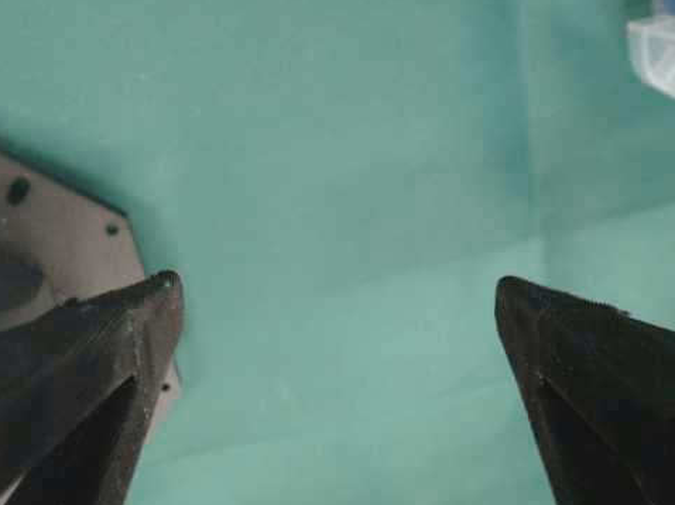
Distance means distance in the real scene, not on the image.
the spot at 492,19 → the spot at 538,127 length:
5.5 centimeters
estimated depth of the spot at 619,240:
43.8 centimeters
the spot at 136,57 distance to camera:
36.8 centimeters
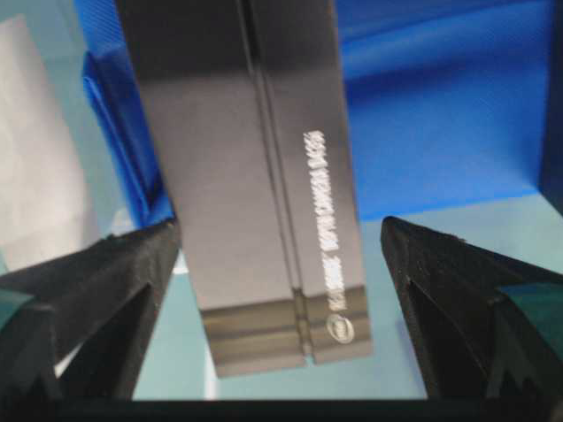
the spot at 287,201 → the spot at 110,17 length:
10.8 centimeters
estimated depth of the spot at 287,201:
16.3 centimeters
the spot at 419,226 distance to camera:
14.8 centimeters
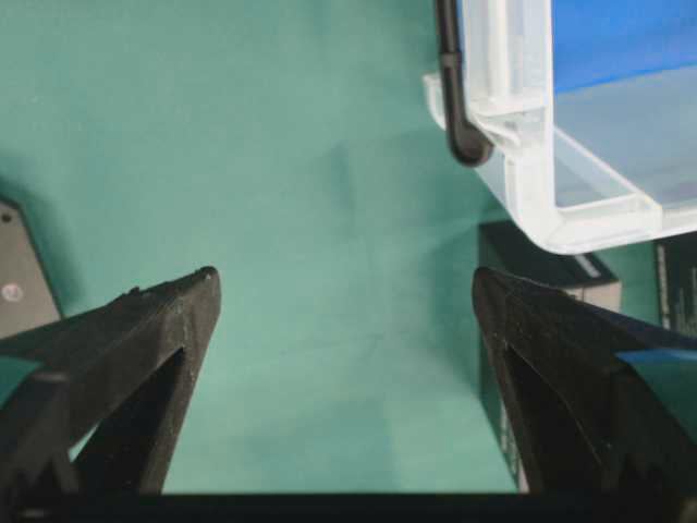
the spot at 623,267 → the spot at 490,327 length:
35.2 centimeters
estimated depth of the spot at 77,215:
39.6 centimeters
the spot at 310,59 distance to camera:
37.5 centimeters
